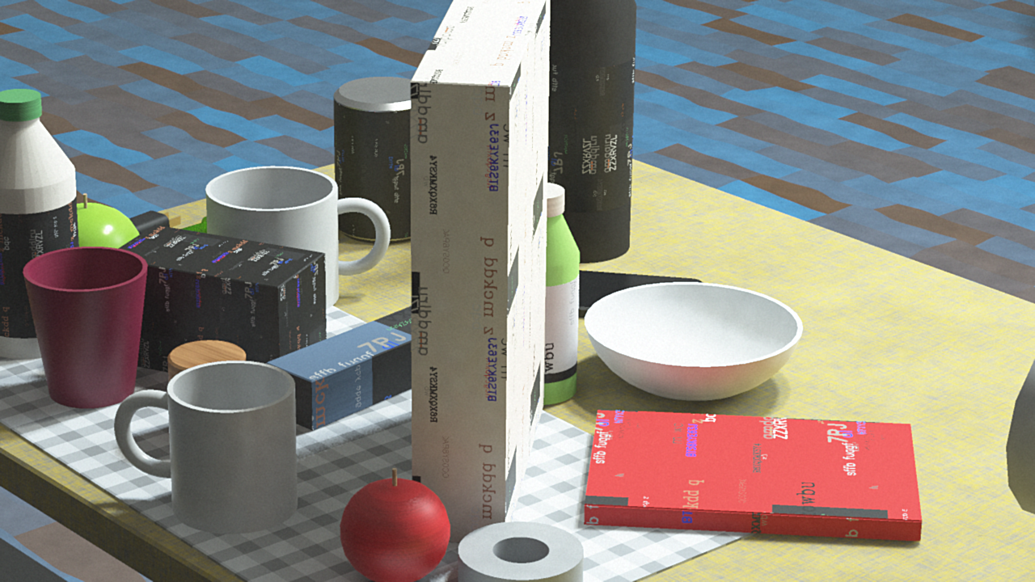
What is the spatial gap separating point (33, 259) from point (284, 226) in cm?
18.8

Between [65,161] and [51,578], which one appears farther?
[65,161]

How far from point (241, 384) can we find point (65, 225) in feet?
0.788

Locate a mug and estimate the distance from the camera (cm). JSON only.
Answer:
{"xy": [223, 445], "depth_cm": 153.5}

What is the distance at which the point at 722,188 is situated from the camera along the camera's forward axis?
3.955 m

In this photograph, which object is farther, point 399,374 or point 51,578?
point 399,374

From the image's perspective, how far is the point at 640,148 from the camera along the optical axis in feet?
13.522

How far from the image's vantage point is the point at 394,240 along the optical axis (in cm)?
199.5

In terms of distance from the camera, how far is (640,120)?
4246 millimetres

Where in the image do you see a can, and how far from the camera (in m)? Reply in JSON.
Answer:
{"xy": [373, 153], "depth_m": 1.968}

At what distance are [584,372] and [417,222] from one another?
33.5 centimetres

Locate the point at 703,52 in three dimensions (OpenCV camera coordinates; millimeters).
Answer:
(319, -411, 4596)

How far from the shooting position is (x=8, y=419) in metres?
1.700

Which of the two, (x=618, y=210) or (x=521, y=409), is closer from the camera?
(x=521, y=409)

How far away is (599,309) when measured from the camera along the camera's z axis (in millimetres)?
1784

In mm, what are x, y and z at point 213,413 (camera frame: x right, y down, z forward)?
(-173, 70, 1528)

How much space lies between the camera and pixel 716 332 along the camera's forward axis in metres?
1.811

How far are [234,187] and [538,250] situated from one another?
13.28 inches

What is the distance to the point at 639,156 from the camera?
4086mm
